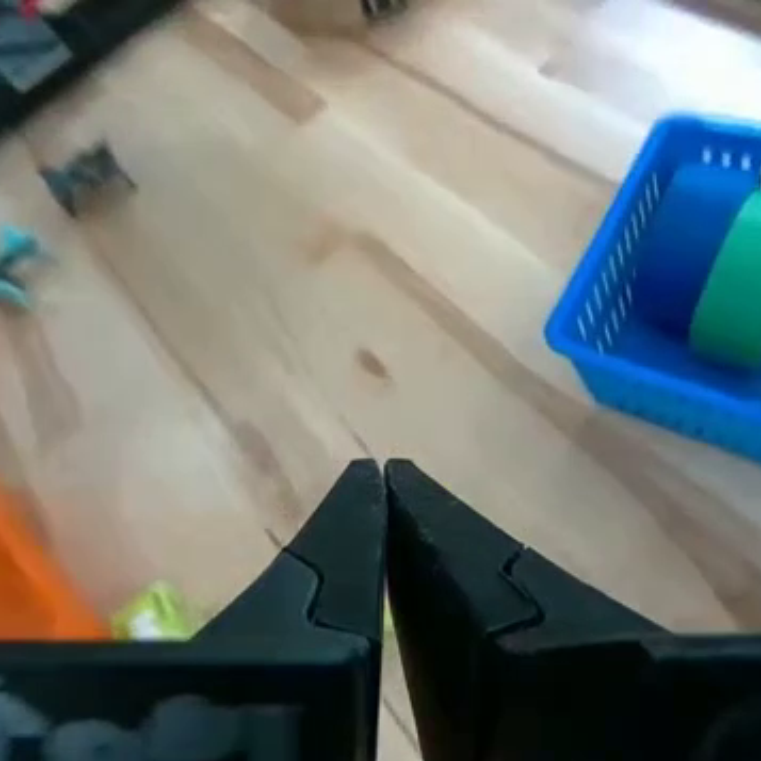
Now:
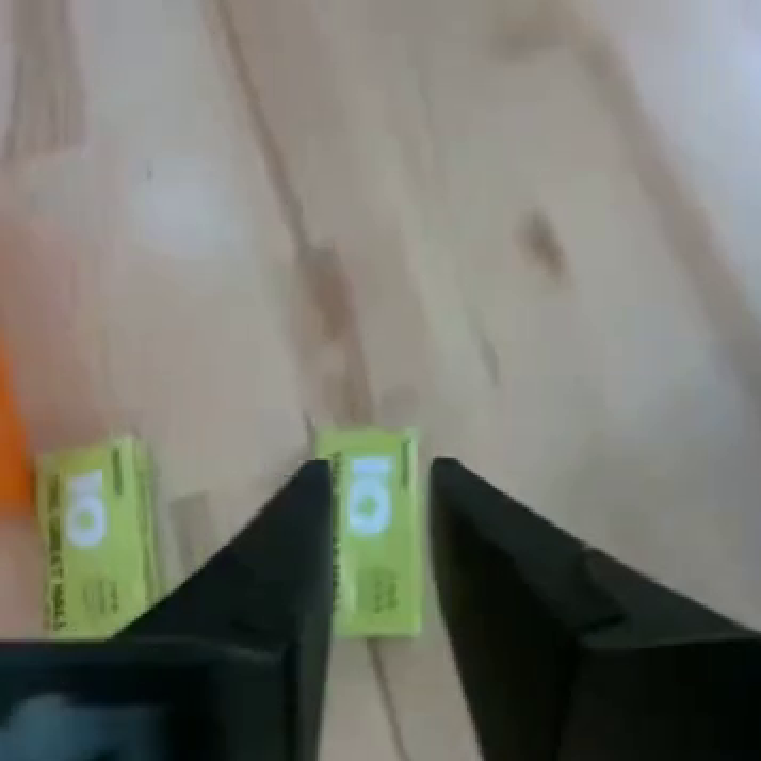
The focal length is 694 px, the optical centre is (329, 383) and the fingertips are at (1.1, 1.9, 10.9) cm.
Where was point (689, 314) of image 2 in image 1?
[470, 367]
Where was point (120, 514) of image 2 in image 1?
[168, 628]
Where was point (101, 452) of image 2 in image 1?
[146, 599]
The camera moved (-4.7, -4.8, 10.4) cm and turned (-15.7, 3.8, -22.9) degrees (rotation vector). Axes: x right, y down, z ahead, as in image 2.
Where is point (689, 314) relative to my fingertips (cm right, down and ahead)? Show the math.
Same point in image 1: (470, 367)
Lens distortion: small
With the camera's turn undone = (470, 367) rotated by (15.7, -3.8, 22.9) degrees = (461, 227)
Disparity in x = 461 - 689 = -228 px
Pixels from centre = 461 - 329 = 132 px
Depth = (focal length * move right - pixels from centre * move ahead) / disparity = (694 * (-4.7) - 132 * 10.4) / (-228) = (-3261.8 - 1372.8) / (-228) = -4634.6 / (-228) = 20.3 cm
Right of the camera = (x - centre x) * depth / focal length = (689 - 329) * 20.3 / 694 = 10.5 cm
Down from the camera = (y - centre y) * depth / focal length = (314 - 383) * 20.3 / 694 = -2.0 cm
Offset = (right, down, depth) - fingertips = (10.5, -2.0, 20.3) - (1.1, 1.9, 10.9) = (9.4, -3.9, 9.4) cm
Between the fingers? no
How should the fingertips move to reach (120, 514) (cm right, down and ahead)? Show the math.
Same point in image 1: (168, 628)
Lens distortion: small
With the camera's turn undone = (168, 628) rotated by (15.7, -3.8, 22.9) degrees = (83, 348)
Disparity in y = 348 - 514 = -166 px
Pixels from centre = 348 - 383 = -35 px
Depth = (focal length * move down - pixels from centre * move ahead) / disparity = (694 * (-4.8) - (-35) * 10.4) / (-166) = (-3331.2 - (-364)) / (-166) = -2967.2 / (-166) = 17.9 cm
Right of the camera = (x - centre x) * depth / focal length = (120 - 329) * 17.9 / 694 = -5.4 cm
Down from the camera = (y - centre y) * depth / focal length = (514 - 383) * 17.9 / 694 = 3.4 cm
Offset = (right, down, depth) - fingertips = (-5.4, 3.4, 17.9) - (1.1, 1.9, 10.9) = (-6.5, 1.5, 7.0) cm
Between the fingers? no
